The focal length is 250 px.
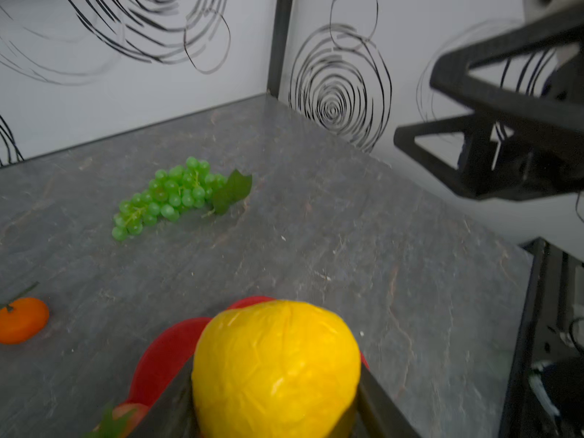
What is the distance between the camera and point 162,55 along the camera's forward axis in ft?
1.633

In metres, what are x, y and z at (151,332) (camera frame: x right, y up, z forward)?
(-0.158, -0.120, 0.262)

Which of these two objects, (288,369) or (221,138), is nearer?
(288,369)

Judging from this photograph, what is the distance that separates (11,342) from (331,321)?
12.94 inches

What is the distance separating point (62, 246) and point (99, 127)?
286 mm

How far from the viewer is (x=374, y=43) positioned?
56.0 centimetres

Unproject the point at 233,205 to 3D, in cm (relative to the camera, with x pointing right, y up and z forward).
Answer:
(-10.1, 2.1, 41.1)

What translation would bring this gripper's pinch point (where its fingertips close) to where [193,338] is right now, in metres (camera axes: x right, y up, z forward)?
(-0.088, -0.056, 0.136)

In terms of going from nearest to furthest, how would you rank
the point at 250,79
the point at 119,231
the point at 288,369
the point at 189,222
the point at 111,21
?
the point at 288,369, the point at 119,231, the point at 189,222, the point at 111,21, the point at 250,79

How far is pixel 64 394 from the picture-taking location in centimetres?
21.2

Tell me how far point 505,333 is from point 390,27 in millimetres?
555

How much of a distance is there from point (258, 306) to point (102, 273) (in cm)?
31.7

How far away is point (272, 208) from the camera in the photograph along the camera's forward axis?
1.393 feet

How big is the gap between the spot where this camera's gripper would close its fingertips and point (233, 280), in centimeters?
24.2

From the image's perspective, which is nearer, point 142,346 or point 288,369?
point 288,369

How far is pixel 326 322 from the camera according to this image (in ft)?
0.247

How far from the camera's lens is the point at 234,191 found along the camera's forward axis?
375mm

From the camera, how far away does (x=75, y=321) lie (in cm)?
25.1

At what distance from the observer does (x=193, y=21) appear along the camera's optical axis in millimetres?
513

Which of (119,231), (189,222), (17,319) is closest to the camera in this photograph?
(17,319)

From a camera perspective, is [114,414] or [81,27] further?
[81,27]

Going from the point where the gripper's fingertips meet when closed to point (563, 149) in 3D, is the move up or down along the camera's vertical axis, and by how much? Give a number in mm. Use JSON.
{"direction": "up", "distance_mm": 82}

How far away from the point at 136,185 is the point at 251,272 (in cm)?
24.8

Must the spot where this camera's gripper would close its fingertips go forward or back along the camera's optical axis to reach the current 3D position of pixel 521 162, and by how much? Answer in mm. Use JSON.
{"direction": "forward", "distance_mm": 79}

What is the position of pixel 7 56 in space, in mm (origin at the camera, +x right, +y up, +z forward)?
(-432, 231, 343)

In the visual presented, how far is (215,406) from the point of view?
2.38 inches

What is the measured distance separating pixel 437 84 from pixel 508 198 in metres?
0.116
